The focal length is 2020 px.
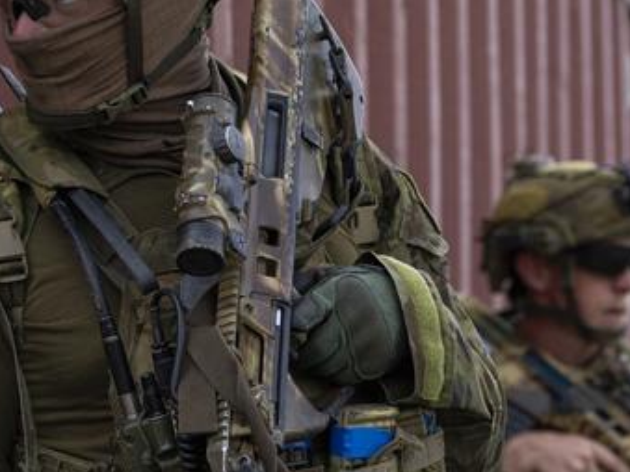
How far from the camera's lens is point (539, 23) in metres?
7.15

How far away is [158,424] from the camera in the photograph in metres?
2.53

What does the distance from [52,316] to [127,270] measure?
0.12 meters

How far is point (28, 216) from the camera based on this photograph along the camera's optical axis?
8.72 ft

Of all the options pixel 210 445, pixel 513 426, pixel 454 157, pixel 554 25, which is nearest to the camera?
pixel 210 445

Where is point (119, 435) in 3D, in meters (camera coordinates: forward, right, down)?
(2.57, -0.25, 0.26)

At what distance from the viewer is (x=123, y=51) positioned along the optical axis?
2.62 m

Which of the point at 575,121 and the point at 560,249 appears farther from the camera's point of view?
the point at 575,121

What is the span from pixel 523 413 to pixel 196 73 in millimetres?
2163

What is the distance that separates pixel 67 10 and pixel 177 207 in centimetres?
33

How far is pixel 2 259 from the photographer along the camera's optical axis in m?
2.57

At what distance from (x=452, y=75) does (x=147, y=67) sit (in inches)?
137

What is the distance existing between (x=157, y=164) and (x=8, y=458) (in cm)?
44

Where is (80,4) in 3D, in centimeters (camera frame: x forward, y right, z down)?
(259, -30, -30)

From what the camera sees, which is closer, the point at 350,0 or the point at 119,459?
the point at 119,459

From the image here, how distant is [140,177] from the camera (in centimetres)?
275

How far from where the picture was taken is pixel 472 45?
250 inches

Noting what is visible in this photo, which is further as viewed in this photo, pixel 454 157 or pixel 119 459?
pixel 454 157

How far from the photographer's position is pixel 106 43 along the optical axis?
2.61 meters

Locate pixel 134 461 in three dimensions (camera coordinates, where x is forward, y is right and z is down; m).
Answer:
(2.56, -0.23, 0.29)

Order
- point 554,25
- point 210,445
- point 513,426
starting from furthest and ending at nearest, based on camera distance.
point 554,25, point 513,426, point 210,445

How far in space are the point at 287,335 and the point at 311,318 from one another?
0.18 ft

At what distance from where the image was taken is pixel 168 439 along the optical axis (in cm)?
253
